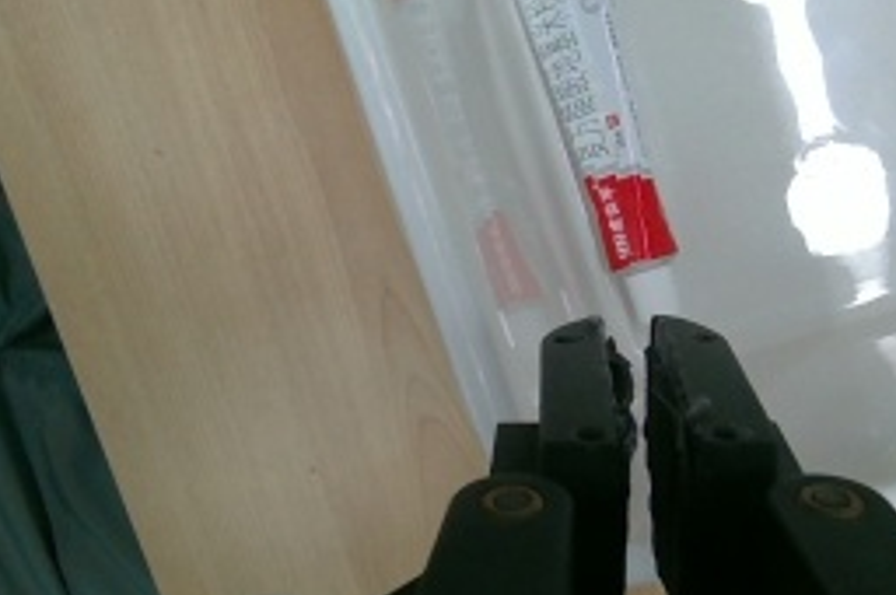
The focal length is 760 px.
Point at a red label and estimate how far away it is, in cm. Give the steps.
Pixel: (635, 236)
Edge pixels: (620, 177), (644, 261)
Apparent size = √((644 - 620)² + (261 - 177)²) = 87 px
Physical size ≈ 2.7 cm
Depth = focal length × physical size / apparent size = 760 × 2.7 / 87 = 23.6 cm
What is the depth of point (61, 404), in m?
0.374
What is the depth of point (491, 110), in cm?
24.3
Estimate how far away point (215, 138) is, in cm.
25.8
